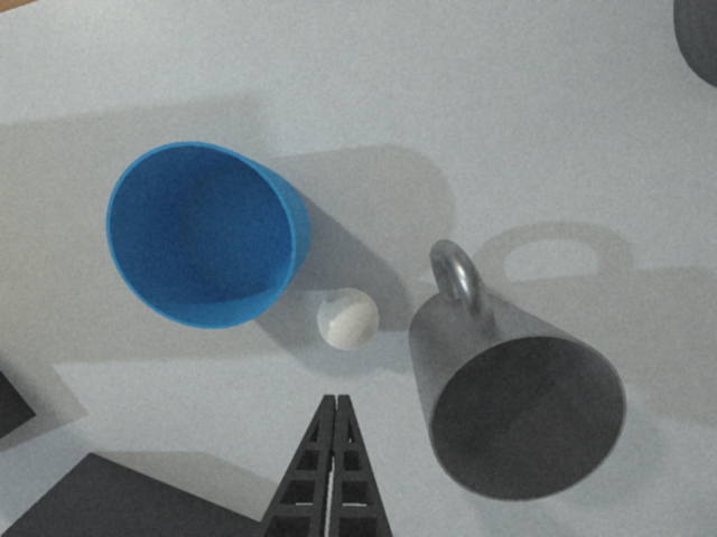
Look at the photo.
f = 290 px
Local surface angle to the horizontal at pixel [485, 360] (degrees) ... 0°
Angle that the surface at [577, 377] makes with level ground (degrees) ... 87°
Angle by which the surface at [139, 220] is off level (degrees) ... 89°
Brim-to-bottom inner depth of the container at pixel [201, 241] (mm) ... 44 millimetres
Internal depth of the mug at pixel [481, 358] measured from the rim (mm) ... 70 millimetres
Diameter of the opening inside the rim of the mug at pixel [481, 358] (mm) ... 70 millimetres
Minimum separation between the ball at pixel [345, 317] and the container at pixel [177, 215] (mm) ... 20 millimetres
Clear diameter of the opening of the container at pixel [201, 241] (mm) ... 73 millimetres
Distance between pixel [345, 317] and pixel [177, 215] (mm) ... 106 millimetres
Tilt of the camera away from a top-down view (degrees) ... 13°
